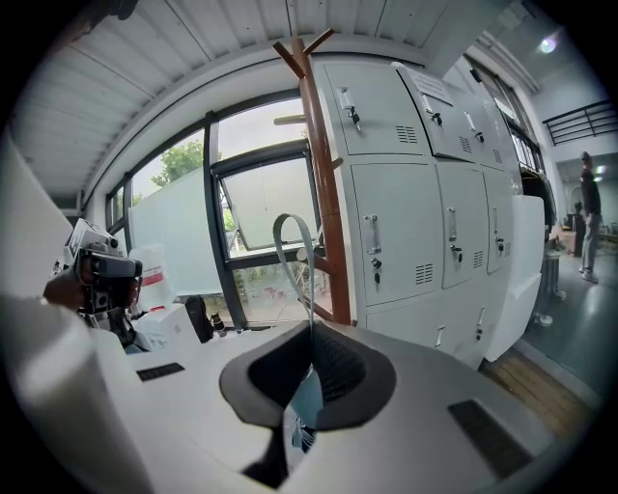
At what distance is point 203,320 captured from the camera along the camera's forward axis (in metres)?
1.135

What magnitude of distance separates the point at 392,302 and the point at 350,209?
325mm

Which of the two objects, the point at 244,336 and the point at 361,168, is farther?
the point at 244,336

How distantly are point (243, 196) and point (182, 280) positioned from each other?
1.109 meters

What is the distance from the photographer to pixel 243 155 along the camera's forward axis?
1.042 meters

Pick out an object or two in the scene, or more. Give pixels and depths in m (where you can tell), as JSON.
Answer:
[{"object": "umbrella", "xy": [303, 410]}, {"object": "coat stand", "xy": [326, 212], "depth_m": 0.228}]

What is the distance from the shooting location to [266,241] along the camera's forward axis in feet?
4.684

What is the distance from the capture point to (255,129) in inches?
43.42

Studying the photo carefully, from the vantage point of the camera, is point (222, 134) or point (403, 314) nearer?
point (403, 314)

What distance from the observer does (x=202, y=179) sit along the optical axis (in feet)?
3.627

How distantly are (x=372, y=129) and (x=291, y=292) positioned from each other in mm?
1337

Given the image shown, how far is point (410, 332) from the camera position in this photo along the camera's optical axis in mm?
438

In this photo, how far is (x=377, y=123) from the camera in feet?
1.150

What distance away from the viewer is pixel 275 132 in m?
1.095

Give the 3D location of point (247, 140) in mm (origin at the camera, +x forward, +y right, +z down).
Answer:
(1119, -591, -1013)

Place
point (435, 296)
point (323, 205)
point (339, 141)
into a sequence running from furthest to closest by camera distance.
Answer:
point (435, 296) → point (339, 141) → point (323, 205)

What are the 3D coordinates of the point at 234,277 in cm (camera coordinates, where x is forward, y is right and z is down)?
(126.0, -71.7, 27.0)

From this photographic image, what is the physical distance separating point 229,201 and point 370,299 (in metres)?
1.421
